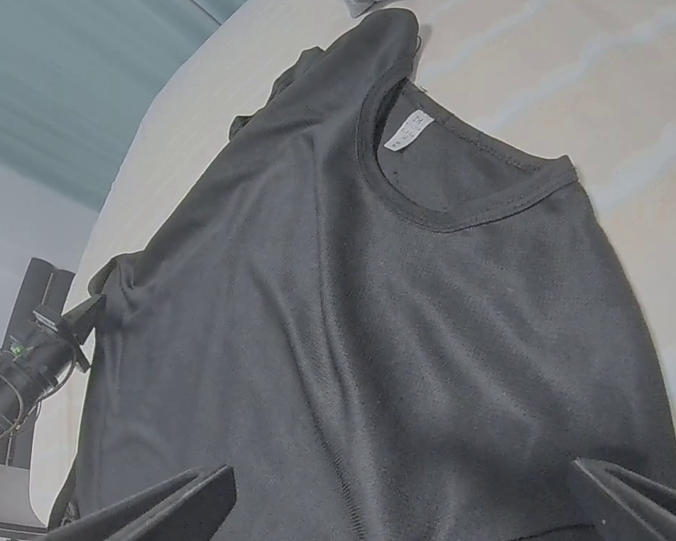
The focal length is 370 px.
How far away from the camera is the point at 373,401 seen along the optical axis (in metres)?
0.153

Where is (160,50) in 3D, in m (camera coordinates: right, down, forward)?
(-0.822, -0.983, 1.464)

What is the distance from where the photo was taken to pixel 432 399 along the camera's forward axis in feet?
0.453

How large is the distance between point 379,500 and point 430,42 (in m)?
0.297

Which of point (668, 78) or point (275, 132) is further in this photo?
point (275, 132)

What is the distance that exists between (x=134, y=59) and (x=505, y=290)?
1.955 meters

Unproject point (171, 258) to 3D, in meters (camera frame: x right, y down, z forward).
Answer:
(-0.182, -0.014, 0.392)

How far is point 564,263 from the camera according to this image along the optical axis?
0.127 meters

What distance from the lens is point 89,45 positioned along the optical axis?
139.5cm

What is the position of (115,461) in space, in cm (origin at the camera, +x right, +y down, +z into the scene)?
(-23.3, 18.8, 32.4)

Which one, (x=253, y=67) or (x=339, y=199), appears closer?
(x=339, y=199)

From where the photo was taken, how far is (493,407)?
123mm

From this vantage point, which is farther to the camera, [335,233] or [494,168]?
[335,233]

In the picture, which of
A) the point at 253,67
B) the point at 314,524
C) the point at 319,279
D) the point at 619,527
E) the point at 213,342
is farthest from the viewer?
the point at 253,67

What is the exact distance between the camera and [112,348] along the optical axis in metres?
0.426

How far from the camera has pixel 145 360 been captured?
34.9 centimetres

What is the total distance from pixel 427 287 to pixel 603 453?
0.099 m

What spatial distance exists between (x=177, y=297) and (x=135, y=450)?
14.8 centimetres

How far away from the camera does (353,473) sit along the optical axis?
14.6 centimetres

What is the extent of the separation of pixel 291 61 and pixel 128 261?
337mm

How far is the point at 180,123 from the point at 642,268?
2.623ft

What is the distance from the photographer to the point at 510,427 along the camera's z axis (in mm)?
116

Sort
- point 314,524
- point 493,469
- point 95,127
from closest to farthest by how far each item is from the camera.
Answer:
point 493,469, point 314,524, point 95,127
